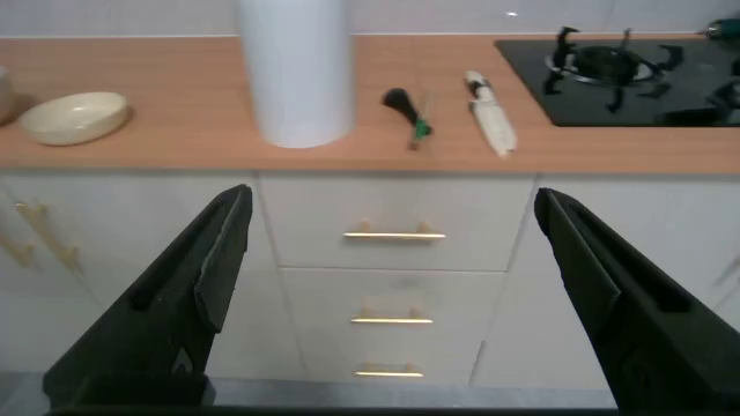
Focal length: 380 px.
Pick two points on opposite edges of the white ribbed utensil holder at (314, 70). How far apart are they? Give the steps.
Real size: about 13.2 cm
Edges: (249, 76), (352, 67)
Size in pixels = sqrt((352 - 249)^2 + (76 - 67)^2) = 103 px
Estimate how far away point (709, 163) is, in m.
0.496
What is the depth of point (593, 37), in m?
0.874
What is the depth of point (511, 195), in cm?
52.9
